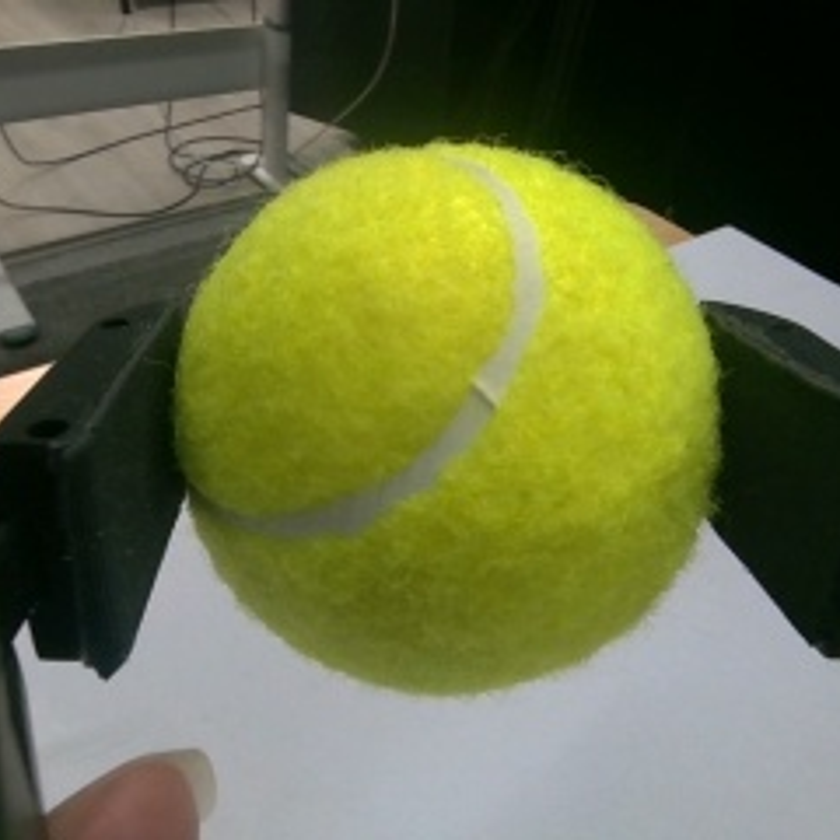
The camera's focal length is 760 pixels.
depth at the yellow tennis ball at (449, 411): 7.9 cm.
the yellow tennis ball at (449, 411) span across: 6.8 cm.
